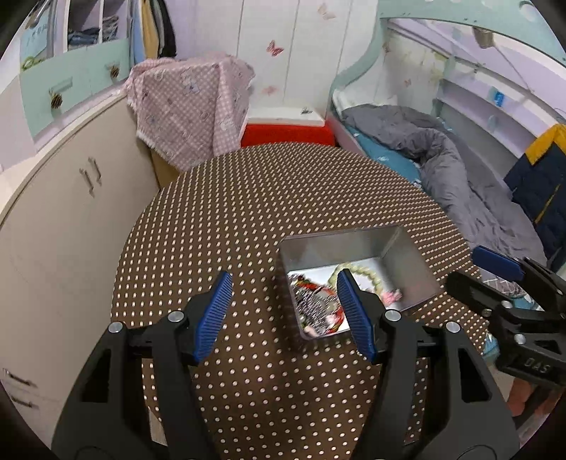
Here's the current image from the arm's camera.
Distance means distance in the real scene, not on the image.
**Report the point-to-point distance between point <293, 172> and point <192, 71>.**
78.7 centimetres

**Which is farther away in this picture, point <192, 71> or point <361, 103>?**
point <361, 103>

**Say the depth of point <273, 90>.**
147.8 centimetres

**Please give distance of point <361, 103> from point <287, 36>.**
78.0 centimetres

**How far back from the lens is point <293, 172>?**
38.1 centimetres

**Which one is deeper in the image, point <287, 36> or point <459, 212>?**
point <287, 36>

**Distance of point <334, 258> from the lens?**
23.6 centimetres

